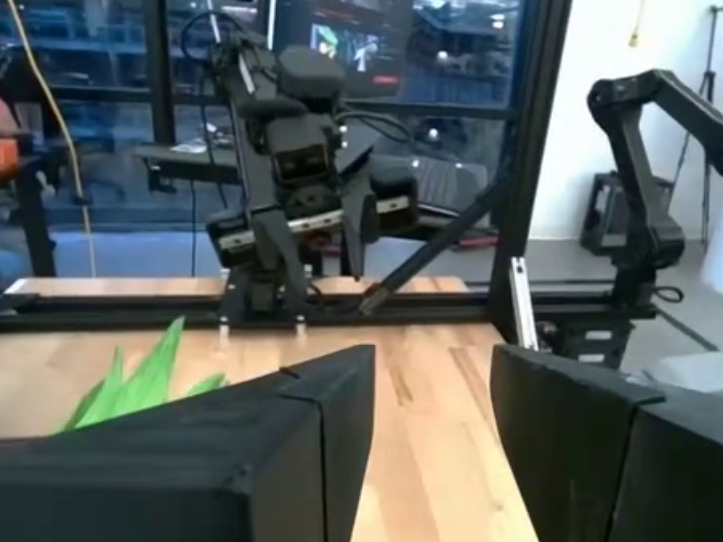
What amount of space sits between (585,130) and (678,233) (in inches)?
121.14

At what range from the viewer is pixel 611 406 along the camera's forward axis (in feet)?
0.213

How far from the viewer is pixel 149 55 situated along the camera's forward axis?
3.814 feet

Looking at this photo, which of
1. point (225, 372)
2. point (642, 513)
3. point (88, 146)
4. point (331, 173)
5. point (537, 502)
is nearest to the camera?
point (642, 513)

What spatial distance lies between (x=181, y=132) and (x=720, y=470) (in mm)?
1361

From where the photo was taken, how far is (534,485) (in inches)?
3.37

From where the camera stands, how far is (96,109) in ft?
9.959

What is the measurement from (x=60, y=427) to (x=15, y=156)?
183.2cm

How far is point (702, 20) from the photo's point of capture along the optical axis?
3.360 meters

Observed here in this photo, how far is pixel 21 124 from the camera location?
2.450m

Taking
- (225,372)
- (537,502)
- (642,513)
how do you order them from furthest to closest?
(225,372)
(537,502)
(642,513)

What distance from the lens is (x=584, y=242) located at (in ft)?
12.604

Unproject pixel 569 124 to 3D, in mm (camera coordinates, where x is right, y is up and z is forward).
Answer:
(1459, 1025, 3559)

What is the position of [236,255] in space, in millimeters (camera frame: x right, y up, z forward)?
(-120, 15, 509)

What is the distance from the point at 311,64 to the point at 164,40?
0.823 m

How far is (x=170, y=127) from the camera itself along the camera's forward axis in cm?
124.2

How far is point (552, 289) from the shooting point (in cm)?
101.0

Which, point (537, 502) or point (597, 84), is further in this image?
point (597, 84)

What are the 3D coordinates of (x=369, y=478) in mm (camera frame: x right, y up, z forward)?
(9, -216, 537)

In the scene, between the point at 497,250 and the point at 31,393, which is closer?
the point at 31,393

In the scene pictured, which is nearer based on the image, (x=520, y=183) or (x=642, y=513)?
(x=642, y=513)

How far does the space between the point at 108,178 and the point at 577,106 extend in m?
3.076

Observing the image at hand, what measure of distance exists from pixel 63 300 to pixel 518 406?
85.6cm
